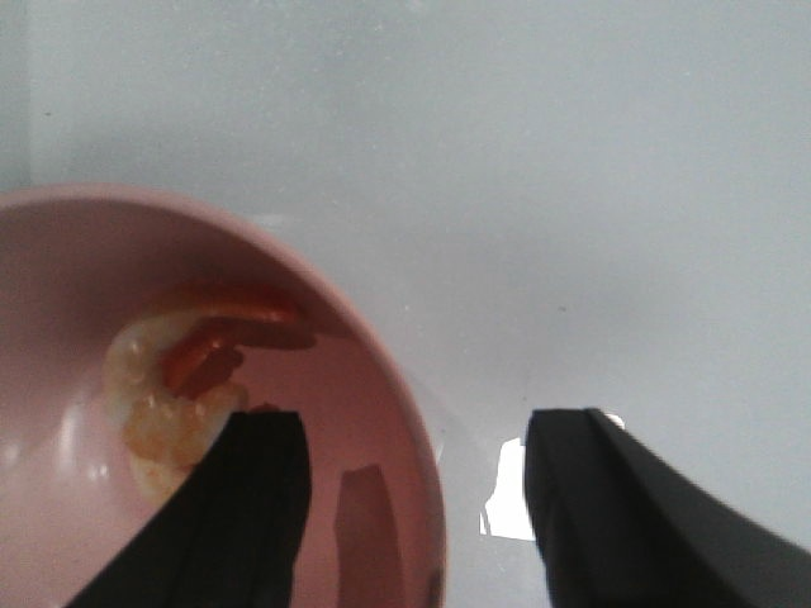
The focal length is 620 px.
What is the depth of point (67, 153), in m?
0.178
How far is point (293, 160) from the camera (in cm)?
17.4
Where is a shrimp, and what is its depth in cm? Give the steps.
Position in the image: (172, 395)
Endpoints: (122, 437), (264, 286)
Size in pixels = √((264 − 122)² + (437 − 286)²) = 207 px
True size ≈ 5.3 cm
Distance = focal length × true size ÷ size in pixels = 620 × 5.3 ÷ 207 = 15.9 cm
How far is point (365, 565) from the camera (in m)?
0.149
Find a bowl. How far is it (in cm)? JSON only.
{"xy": [89, 250], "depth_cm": 13.8}
